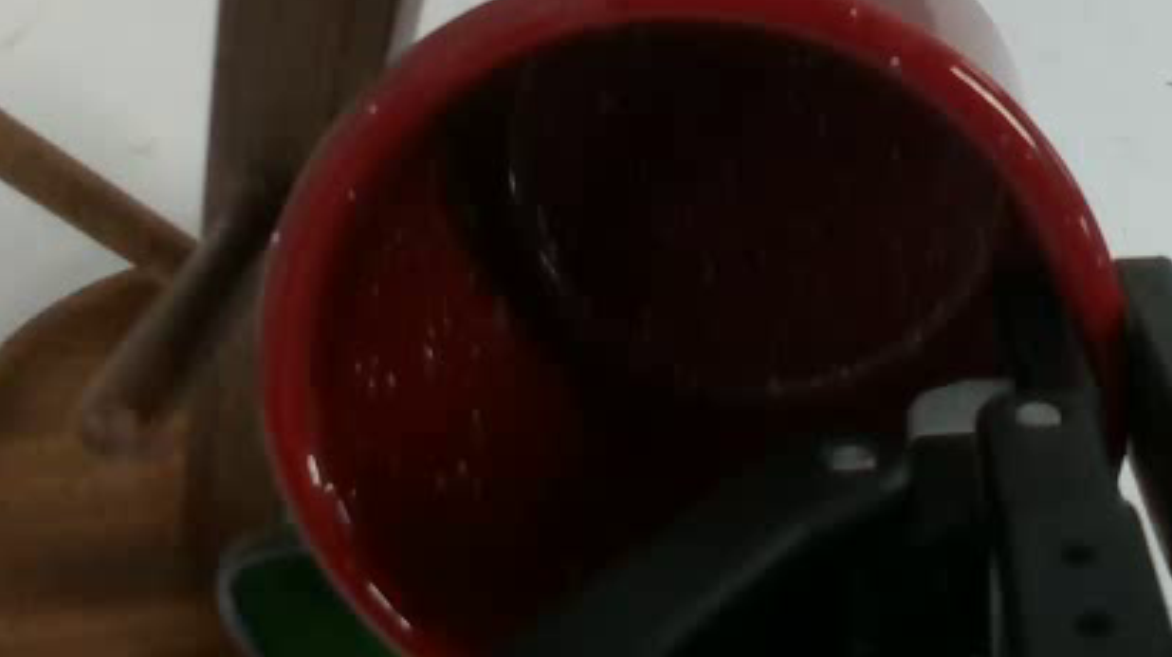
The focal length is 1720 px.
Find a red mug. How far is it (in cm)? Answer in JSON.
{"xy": [675, 214], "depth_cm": 24.9}
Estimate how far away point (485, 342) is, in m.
0.232
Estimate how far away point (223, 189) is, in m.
0.250
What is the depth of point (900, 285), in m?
0.254
